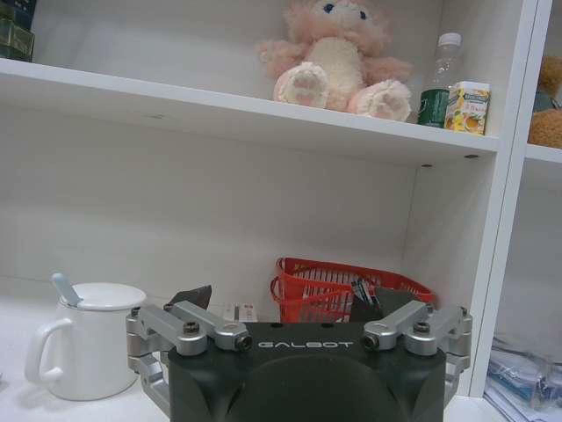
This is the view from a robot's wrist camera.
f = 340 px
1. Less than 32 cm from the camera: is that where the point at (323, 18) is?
nope
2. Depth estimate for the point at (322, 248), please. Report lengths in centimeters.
Roughly 68.0 cm from the viewpoint.
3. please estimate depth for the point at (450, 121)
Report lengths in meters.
About 0.491 m.
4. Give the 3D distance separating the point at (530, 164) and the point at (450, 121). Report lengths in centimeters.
I get 12.9 cm.
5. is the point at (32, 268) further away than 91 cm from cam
nope
